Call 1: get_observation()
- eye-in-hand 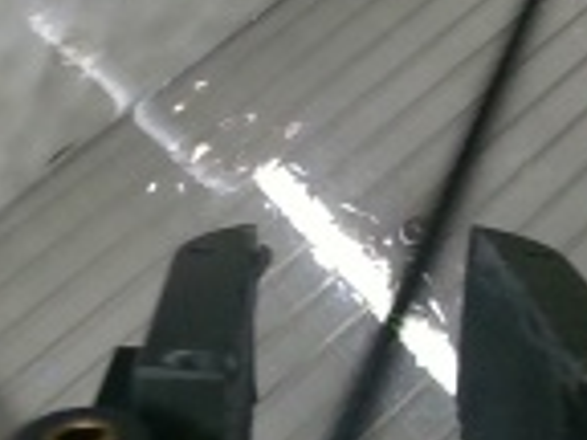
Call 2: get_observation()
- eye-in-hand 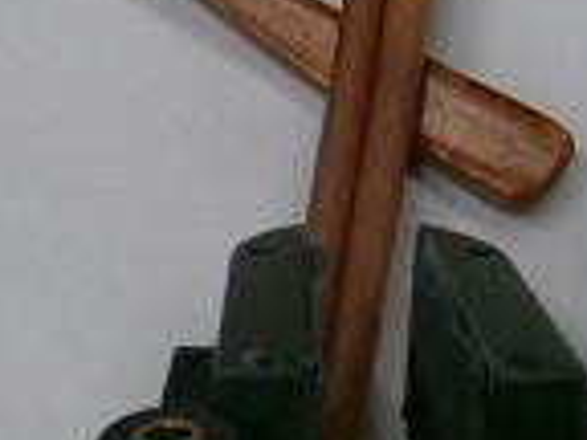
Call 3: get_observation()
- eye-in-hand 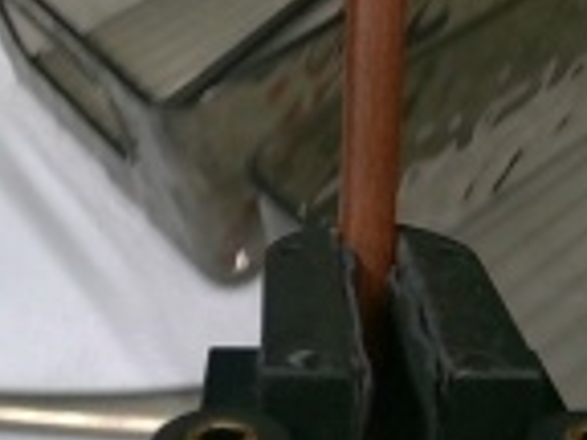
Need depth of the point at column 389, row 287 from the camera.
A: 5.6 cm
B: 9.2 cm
B
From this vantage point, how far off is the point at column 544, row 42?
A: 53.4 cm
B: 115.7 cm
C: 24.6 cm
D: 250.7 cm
C
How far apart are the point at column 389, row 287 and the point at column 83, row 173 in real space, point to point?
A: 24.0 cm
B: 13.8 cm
A
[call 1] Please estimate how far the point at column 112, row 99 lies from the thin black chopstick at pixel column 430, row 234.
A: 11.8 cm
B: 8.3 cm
B
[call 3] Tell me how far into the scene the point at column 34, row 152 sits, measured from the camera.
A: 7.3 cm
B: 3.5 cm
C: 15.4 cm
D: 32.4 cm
D
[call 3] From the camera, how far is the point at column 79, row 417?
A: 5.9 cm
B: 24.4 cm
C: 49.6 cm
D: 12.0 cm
B
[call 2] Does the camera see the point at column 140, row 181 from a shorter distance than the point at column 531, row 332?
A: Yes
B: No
B
